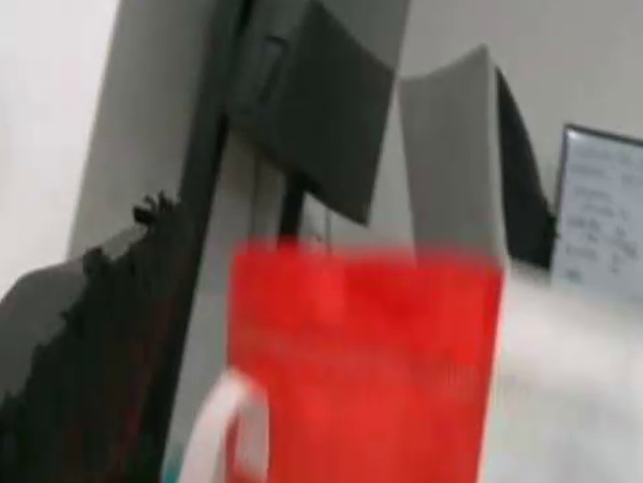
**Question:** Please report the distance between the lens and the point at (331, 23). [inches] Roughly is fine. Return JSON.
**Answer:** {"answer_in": 43}

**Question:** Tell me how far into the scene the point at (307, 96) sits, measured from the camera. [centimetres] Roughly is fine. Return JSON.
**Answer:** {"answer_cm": 104}

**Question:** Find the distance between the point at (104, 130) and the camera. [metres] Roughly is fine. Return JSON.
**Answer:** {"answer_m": 0.94}

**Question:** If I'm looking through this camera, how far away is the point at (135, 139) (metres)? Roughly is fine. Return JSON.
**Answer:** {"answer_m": 1.00}

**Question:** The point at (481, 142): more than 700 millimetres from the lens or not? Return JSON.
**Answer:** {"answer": true}

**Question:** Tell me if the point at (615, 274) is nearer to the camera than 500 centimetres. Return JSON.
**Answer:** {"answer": true}

